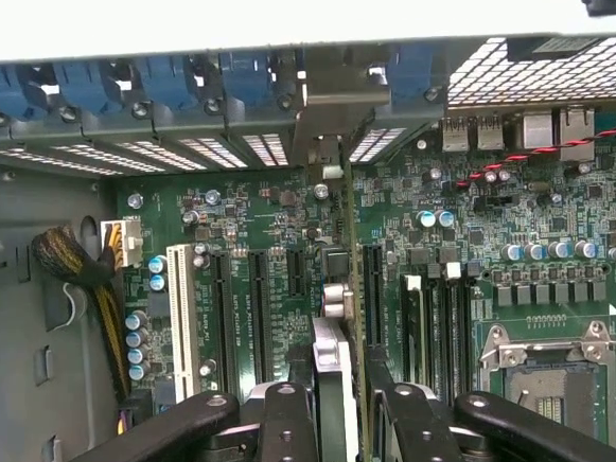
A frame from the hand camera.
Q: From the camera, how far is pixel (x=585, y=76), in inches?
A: 6.0in
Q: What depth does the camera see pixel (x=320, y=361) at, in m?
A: 0.134m
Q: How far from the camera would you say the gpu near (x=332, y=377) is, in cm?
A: 13.0cm
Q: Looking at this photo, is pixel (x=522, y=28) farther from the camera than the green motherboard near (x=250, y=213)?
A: No
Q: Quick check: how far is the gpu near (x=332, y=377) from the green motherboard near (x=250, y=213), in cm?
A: 11.7cm
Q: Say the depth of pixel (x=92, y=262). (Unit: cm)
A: 16.7cm
